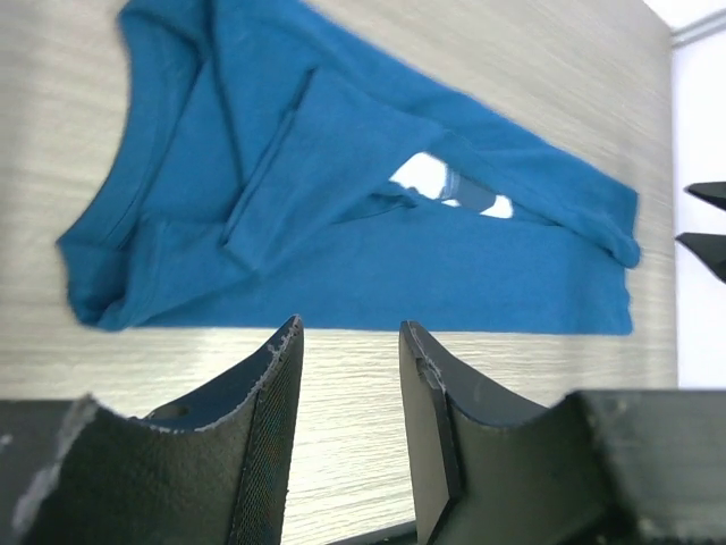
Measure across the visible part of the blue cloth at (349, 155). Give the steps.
Real size: about 23.5 cm
Opposite edges: (348, 327), (351, 33)
Size in the image = sqrt((351 - 348)^2 + (327 - 33)^2) = 294 px
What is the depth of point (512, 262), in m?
0.459
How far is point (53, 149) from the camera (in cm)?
23.8
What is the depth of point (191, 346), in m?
0.274
